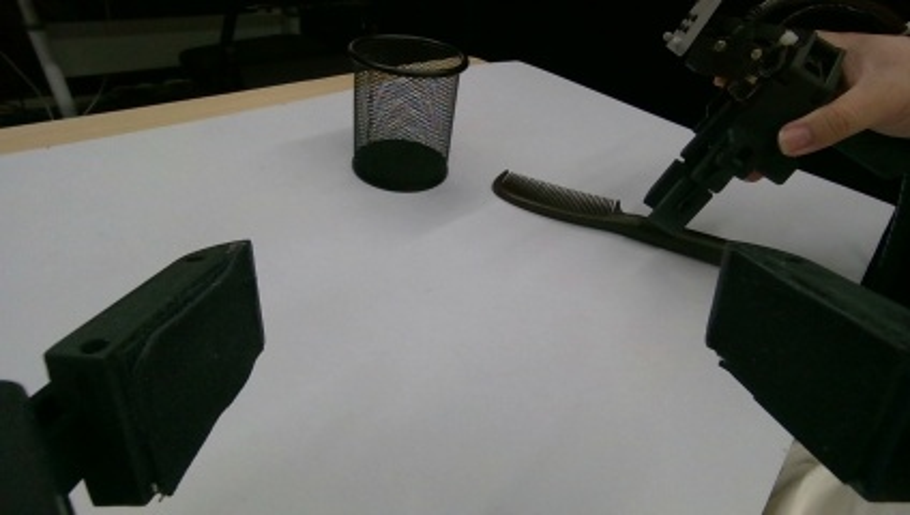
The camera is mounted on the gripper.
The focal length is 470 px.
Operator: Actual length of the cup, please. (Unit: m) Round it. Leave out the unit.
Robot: 0.13
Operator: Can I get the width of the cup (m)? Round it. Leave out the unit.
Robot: 0.08
